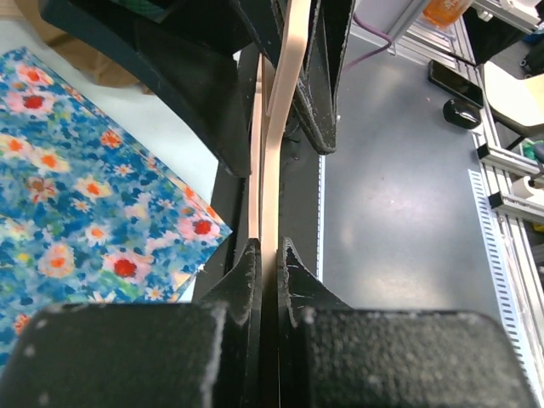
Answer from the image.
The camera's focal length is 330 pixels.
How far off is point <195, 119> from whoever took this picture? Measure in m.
0.179

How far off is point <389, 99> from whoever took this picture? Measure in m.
0.694

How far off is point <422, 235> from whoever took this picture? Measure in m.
0.568

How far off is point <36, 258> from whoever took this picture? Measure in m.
0.351

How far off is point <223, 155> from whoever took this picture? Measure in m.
0.188

